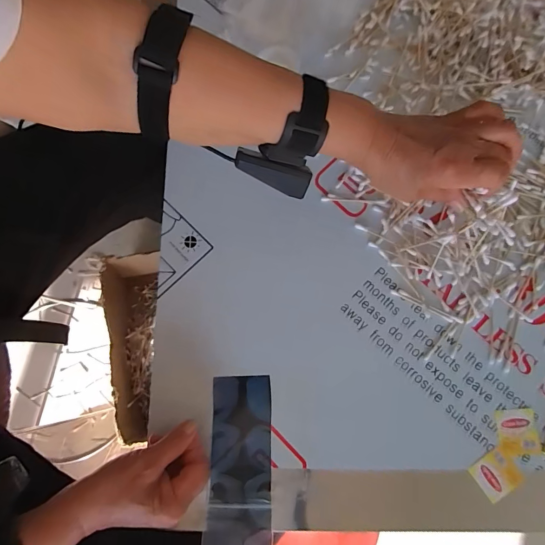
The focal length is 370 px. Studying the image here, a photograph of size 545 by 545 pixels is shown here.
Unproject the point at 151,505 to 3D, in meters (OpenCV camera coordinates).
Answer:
(-0.097, 0.187, 0.288)

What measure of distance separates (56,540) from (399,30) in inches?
25.13

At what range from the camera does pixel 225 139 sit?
0.980ft

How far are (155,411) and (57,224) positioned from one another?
0.828 ft

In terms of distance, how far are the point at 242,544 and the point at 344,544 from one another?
1.855ft

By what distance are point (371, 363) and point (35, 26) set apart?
1.235ft

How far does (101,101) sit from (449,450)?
42.8 cm

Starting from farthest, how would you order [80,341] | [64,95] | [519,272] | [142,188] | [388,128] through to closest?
1. [80,341]
2. [142,188]
3. [519,272]
4. [388,128]
5. [64,95]

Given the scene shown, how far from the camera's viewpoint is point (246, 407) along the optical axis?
375 millimetres

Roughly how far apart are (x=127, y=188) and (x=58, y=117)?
0.225 metres

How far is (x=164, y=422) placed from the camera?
1.165ft

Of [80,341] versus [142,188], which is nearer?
[142,188]

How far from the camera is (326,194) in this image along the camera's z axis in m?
0.429

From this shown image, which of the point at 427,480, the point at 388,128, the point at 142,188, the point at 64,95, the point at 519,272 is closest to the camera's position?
the point at 64,95

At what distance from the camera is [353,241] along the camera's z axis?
16.51 inches

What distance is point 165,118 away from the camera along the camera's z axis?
10.38 inches

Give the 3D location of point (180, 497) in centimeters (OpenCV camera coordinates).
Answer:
(-7.6, 18.5, 29.5)

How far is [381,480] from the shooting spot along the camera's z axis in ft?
1.183

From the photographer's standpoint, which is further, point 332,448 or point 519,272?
point 519,272

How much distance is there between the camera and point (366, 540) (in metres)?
0.760

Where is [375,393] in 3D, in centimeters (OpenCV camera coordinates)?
(10.6, 12.6, 37.9)

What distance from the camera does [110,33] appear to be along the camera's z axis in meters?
0.222

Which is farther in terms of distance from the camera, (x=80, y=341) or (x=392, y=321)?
(x=80, y=341)
